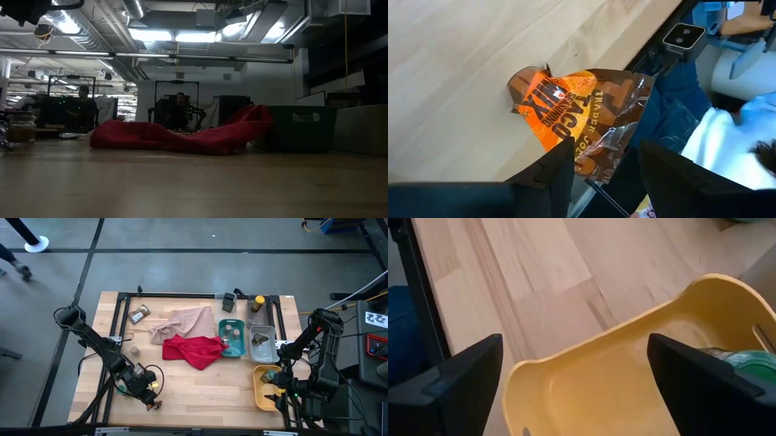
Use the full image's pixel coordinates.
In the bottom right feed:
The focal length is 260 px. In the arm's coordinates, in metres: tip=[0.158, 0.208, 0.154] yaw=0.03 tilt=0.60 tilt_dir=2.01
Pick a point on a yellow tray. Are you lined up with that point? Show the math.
Yellow tray: pixel (620, 387)
Going straight down, the gripper lands at: (606, 347)
Error right in the image ≈ 0.013 m
Error up in the image ≈ -0.040 m
Image right, in the arm's axes = (cos(yaw), sin(yaw)) = (cos(0.03), sin(0.03)) = (1.000, 0.030)
Image up, in the arm's axes = (-sin(yaw), cos(yaw)) = (-0.030, 1.000)
Move = error right · image right + error up · image up = 0.013 · (1.000, 0.030) + (-0.040) · (-0.030, 1.000) = (0.014, -0.040) m
New position = tip + move = (0.158, 0.208) + (0.014, -0.040) = (0.172, 0.168) m
Length of the move = √(0.014² + (-0.040)²) = 0.042 m
Lined up (within 0.02 m)? 0.042 ≥ 0.02, so no
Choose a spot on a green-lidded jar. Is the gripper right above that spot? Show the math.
Green-lidded jar: pixel (753, 365)
Going straight down, the gripper lands at: (606, 347)
Error right in the image ≈ 0.089 m
Error up in the image ≈ -0.012 m
Image right, in the arm's axes = (cos(yaw), sin(yaw)) = (cos(0.03), sin(0.03)) = (1.000, 0.030)
Image up, in the arm's axes = (-sin(yaw), cos(yaw)) = (-0.030, 1.000)
Move = error right · image right + error up · image up = 0.089 · (1.000, 0.030) + (-0.012) · (-0.030, 1.000) = (0.089, -0.009) m
New position = tip + move = (0.158, 0.208) + (0.089, -0.009) = (0.247, 0.199) m
Length of the move = √(0.089² + (-0.009)²) = 0.089 m
Lined up (within 0.02 m)? 0.089 ≥ 0.02, so no
